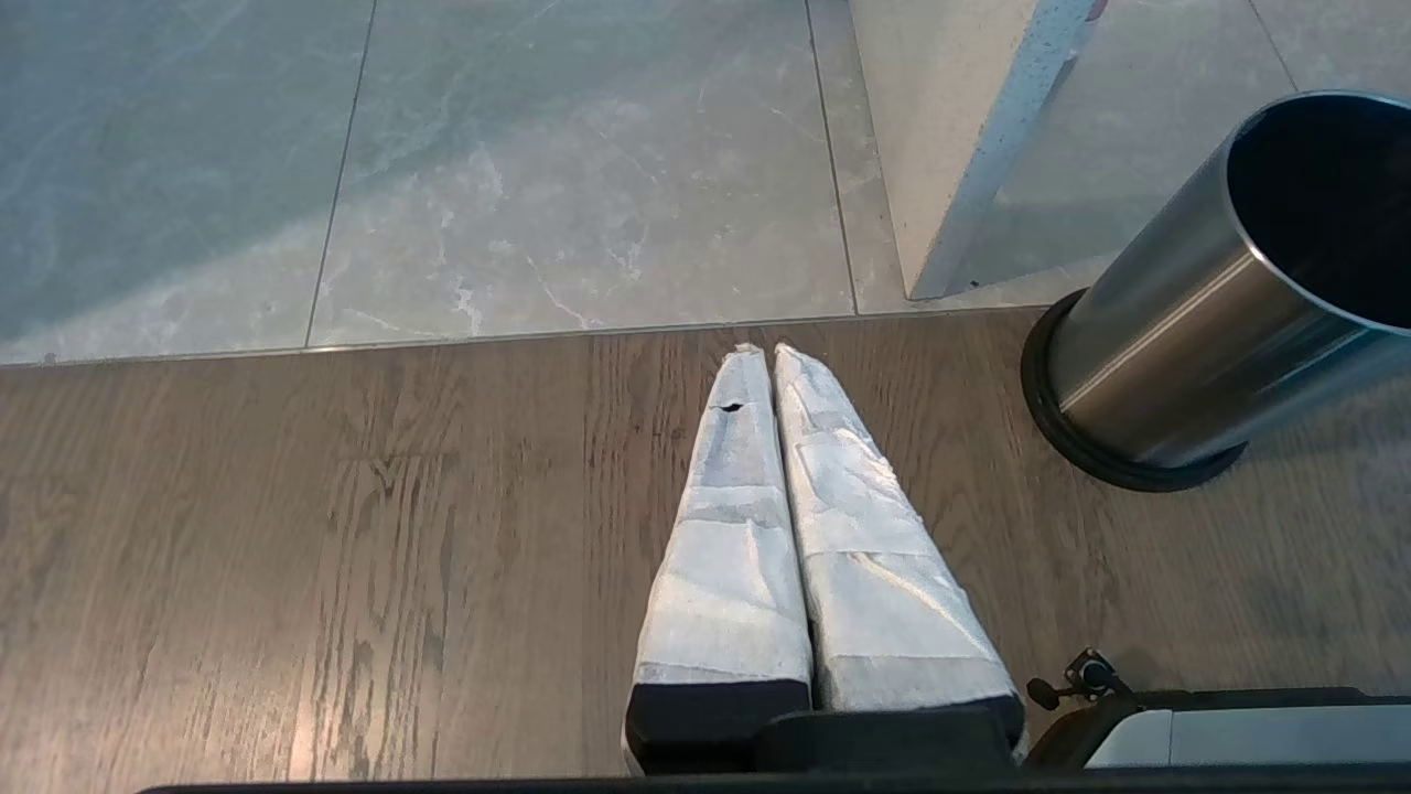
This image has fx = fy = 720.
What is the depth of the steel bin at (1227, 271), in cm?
50.7
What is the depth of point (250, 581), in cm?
68.5
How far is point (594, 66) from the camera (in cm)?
95.5
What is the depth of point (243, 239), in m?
0.847
